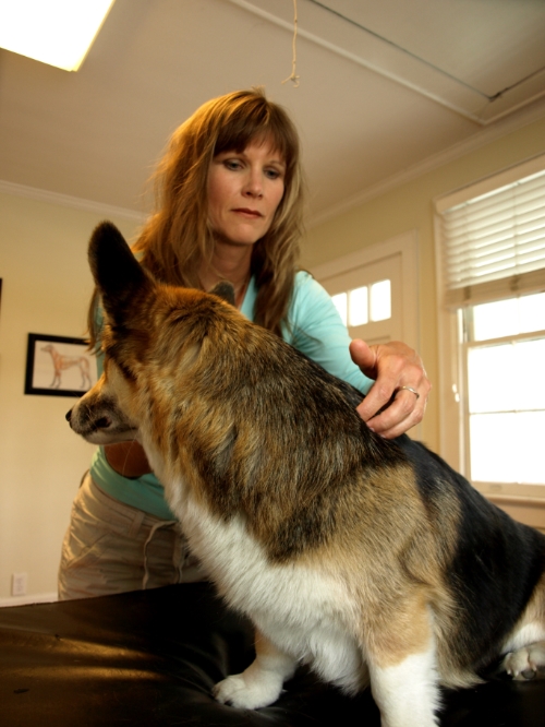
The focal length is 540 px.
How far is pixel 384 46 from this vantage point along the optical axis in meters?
2.93

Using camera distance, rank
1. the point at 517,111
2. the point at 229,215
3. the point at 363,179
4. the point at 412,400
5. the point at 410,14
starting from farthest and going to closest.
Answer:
the point at 363,179 → the point at 517,111 → the point at 410,14 → the point at 229,215 → the point at 412,400

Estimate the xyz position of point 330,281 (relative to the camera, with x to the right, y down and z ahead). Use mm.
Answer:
(553, -780, 5102)

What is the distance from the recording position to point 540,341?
11.2 feet

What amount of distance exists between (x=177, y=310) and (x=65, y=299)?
4.34m

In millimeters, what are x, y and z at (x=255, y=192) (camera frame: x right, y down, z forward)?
(-49, -491, 1550)

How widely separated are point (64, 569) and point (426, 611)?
1.34 meters

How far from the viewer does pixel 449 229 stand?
3922 mm

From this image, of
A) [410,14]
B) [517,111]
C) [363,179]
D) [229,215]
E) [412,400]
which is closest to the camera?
[412,400]

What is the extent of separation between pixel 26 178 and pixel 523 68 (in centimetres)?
388

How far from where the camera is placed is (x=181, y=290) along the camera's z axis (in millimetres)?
1118

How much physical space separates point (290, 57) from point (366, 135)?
98 centimetres

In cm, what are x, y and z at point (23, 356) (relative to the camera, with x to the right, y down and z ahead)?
(-218, -6, 471)

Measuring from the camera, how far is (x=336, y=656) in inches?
36.6

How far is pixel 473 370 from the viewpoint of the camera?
3.75 meters

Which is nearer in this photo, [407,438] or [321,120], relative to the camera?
[407,438]

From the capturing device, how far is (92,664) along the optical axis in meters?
1.05

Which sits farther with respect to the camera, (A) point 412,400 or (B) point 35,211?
(B) point 35,211

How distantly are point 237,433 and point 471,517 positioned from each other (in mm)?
524

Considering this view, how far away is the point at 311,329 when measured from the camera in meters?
1.63

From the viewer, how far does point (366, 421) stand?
1023 millimetres

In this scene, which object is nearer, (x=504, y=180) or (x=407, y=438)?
(x=407, y=438)

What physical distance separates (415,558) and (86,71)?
3.42m
